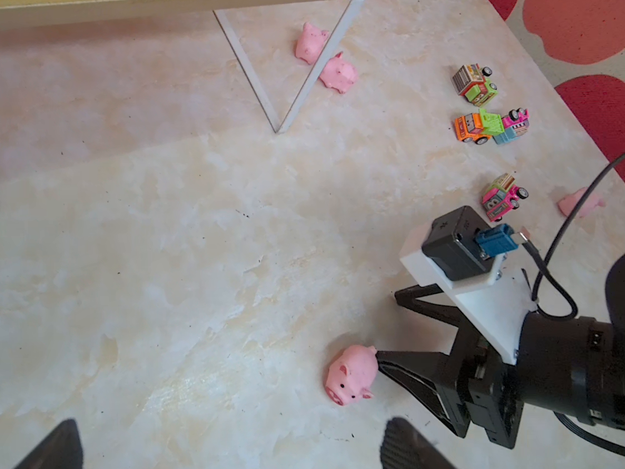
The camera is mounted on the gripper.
I'd like to know the distance between the spot at pixel (x=417, y=277) and the spot at pixel (x=278, y=157). [metres] A rough figure will do. 0.19 meters
I'd like to know the distance between the spot at pixel (x=508, y=119) and the spot at pixel (x=41, y=349). [metres] A rough figure will do. 0.58 meters
I'd like to know the distance between the spot at pixel (x=414, y=87) and the spot at pixel (x=8, y=208). [metres] A rough figure will do. 0.50 meters
distance camera the spot at pixel (x=414, y=87)
[metres] A rough figure will do. 0.54 meters
distance camera the spot at pixel (x=11, y=390)
[metres] A rough figure will do. 0.22 meters
